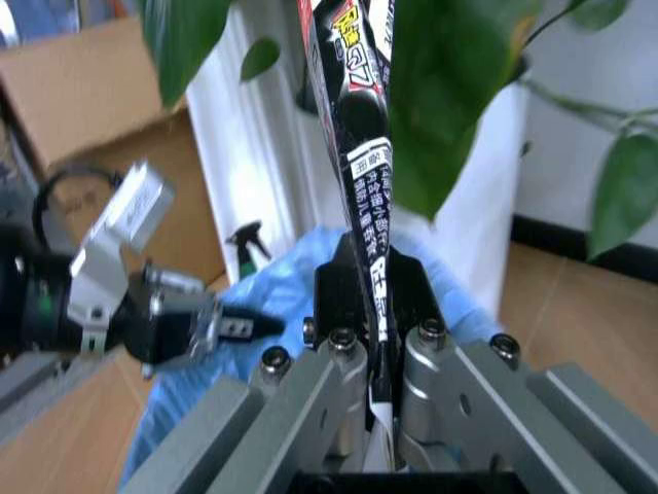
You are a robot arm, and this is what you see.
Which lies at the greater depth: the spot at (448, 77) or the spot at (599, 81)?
the spot at (599, 81)
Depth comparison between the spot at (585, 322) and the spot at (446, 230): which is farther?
the spot at (585, 322)
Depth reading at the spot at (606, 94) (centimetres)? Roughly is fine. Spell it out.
sixty-three centimetres
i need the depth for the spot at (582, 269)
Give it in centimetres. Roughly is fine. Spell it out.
seventy-five centimetres
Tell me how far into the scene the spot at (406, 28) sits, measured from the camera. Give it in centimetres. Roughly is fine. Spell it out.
twenty-eight centimetres
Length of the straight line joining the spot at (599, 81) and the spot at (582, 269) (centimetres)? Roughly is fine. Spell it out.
thirty centimetres
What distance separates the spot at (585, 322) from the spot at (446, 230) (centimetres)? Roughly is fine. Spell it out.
forty-two centimetres
